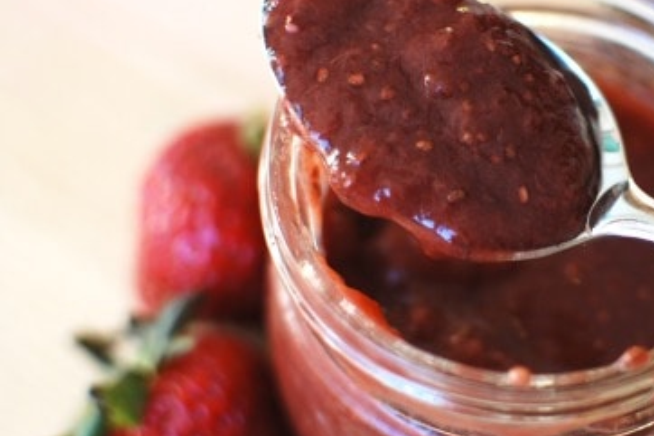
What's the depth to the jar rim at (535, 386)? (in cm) 26.5
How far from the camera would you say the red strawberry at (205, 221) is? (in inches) 12.9
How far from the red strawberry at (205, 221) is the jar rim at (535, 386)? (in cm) 8.5
